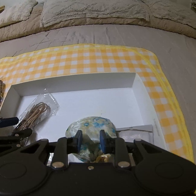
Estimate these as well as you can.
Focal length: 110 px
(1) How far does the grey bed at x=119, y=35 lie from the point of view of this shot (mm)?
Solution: 467 mm, roughly.
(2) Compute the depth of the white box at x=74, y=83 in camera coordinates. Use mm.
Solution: It's roughly 253 mm from the lens.
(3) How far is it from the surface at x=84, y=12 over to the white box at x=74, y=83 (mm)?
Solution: Best guess: 549 mm.
